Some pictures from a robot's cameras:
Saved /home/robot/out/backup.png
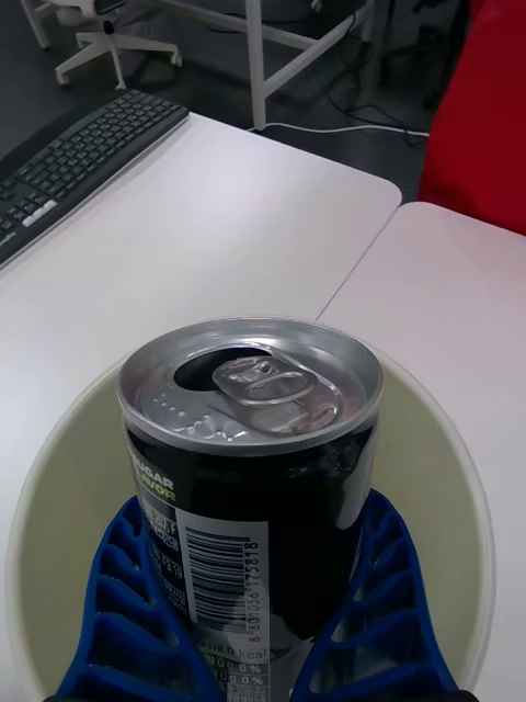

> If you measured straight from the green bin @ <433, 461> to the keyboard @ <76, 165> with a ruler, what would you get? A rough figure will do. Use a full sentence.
distance from the green bin @ <433, 461> to the keyboard @ <76, 165> is roughly 662 millimeters
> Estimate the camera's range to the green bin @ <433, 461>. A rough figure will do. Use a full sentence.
From where the picture was taken, the green bin @ <433, 461> is about 215 millimeters away.
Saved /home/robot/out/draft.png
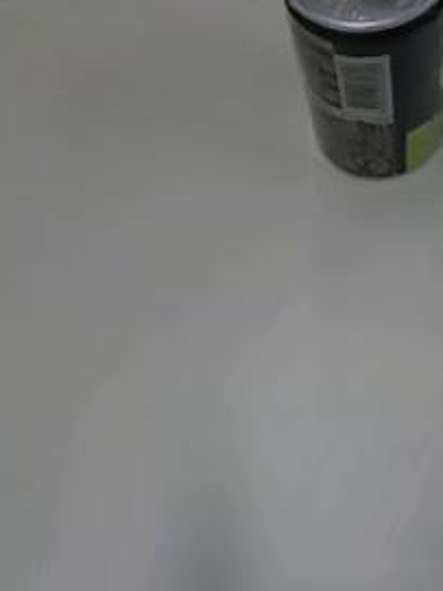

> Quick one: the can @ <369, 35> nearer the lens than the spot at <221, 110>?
yes
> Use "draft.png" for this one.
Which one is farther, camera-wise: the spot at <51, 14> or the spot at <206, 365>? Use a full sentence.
Of the spot at <51, 14> and the spot at <206, 365>, the one with the larger depth is the spot at <51, 14>.
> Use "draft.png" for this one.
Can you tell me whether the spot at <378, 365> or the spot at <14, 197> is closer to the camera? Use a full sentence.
Comparing the spot at <378, 365> and the spot at <14, 197>, the smaller distance from the camera belongs to the spot at <378, 365>.
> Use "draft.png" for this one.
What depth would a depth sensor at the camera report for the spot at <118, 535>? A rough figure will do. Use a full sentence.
Looking through the camera, the spot at <118, 535> is about 303 millimeters away.
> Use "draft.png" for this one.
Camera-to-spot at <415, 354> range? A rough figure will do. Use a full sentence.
Along the camera's viewing axis, the spot at <415, 354> is 299 millimeters out.
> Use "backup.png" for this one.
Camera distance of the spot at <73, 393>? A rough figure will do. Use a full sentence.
Looking through the camera, the spot at <73, 393> is about 470 millimeters away.
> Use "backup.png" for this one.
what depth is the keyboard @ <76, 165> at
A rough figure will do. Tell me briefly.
The depth of the keyboard @ <76, 165> is 648 millimeters.
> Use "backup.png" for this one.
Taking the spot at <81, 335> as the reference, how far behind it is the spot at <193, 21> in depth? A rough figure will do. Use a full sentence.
The camera's distance to the spot at <193, 21> is greater than its distance to the spot at <81, 335> by 2310 millimeters.
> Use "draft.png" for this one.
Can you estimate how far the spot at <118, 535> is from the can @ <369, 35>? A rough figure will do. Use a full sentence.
Measured point to point, the can @ <369, 35> and the spot at <118, 535> are 183 millimeters apart.
